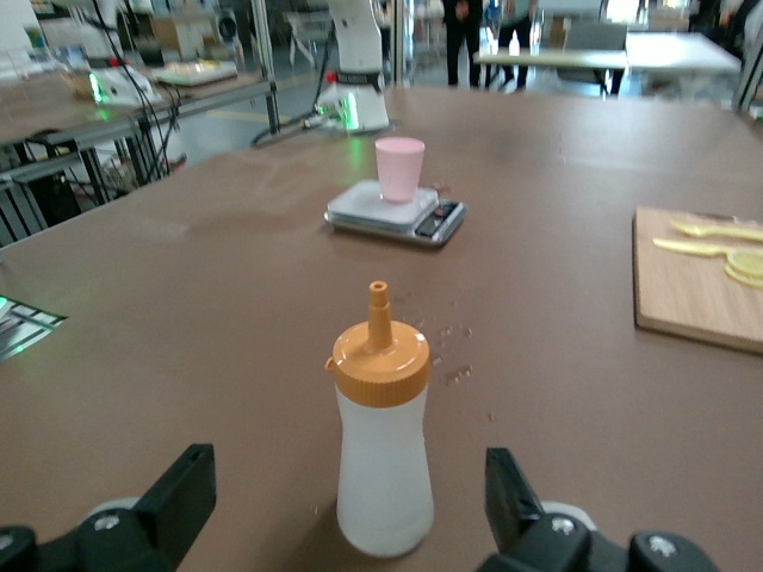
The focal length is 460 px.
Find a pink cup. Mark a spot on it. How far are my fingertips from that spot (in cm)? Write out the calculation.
Where the fingertips would meet: pixel (354, 456), depth ≈ 16.4 cm
Pink cup: pixel (399, 166), depth ≈ 69.2 cm
Forward = object depth - fingertip depth = 69.2 - 16.4 = 52.8 cm
Right of the fingertips ≈ 3.4 cm
Down from the fingertips ≈ -24.3 cm
Total distance = sqrt(forward^2 + right^2 + down^2) = sqrt(52.8^2 + 3.4^2 + (-24.3)^2) = 58.2 cm
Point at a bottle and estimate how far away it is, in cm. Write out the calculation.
Position in the image: (383, 465)
Opposite edges: (341, 420), (423, 418)
Apparent size = sqrt((423 - 341)^2 + (420 - 418)^2) = 82 px
Actual size ≈ 4.8 cm
Distance from the camera = focal length * actual size / apparent size = 460 * 4.8 / 82 = 26.9 cm
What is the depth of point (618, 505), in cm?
34.1
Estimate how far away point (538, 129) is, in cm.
125.5
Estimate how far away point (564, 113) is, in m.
1.402
